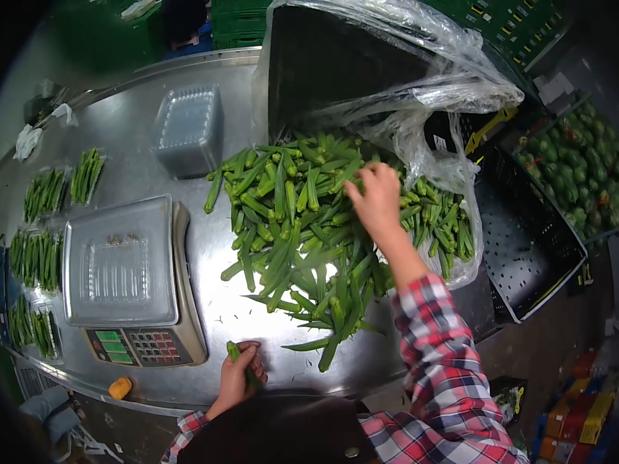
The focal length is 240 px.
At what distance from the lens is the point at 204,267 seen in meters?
0.475

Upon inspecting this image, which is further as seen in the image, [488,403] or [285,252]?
[285,252]

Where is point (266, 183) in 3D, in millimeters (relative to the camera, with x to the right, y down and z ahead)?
(-85, -93, 451)

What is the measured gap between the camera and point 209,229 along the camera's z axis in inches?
19.87

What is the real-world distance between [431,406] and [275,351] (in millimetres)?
335

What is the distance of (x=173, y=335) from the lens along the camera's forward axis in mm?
359

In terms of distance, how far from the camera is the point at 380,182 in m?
0.364

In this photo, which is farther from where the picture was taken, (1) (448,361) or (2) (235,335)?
(2) (235,335)

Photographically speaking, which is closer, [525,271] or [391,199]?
[391,199]

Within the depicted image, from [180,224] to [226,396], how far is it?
13.04 inches

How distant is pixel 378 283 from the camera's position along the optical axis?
0.457 m

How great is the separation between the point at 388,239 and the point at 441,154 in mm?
379

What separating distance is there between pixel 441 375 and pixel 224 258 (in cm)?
44.9

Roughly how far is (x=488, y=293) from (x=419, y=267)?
0.431m

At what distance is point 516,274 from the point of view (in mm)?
699

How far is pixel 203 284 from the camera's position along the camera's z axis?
46.5 centimetres

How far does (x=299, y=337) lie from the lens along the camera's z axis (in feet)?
1.514

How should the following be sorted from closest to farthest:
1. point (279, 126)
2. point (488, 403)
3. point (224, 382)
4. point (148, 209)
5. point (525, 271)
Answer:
point (488, 403)
point (224, 382)
point (148, 209)
point (279, 126)
point (525, 271)

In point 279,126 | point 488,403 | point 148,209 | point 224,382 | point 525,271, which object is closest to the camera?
point 488,403

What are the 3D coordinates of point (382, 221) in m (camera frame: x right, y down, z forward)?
(0.111, -0.016, 0.350)

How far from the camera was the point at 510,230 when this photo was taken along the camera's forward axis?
2.390 feet

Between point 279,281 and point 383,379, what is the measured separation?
12.88 inches

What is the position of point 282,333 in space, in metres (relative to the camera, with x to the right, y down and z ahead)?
(-0.059, 0.209, 0.458)
